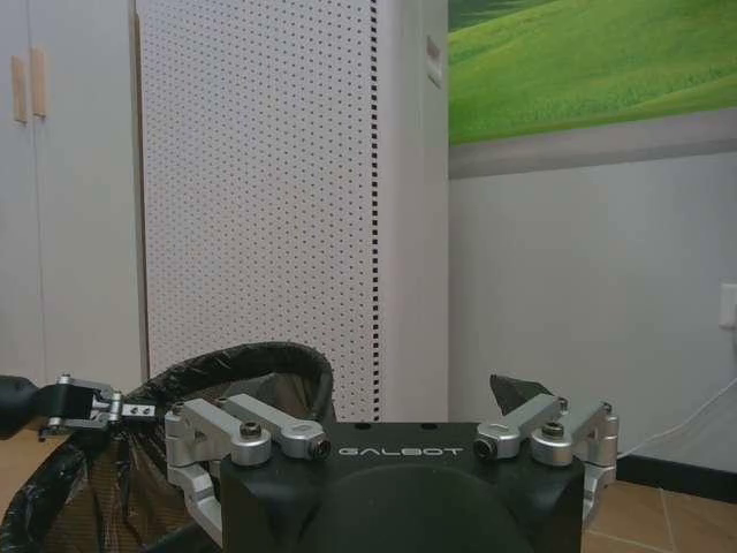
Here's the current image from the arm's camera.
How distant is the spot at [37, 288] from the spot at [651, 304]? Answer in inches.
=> 58.1
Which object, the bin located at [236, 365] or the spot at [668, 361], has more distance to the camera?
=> spot at [668, 361]
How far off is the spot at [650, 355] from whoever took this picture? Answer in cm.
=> 94.8
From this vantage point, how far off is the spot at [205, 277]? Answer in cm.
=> 82.6
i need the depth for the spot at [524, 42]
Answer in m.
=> 1.030
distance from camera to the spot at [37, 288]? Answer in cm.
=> 116.5
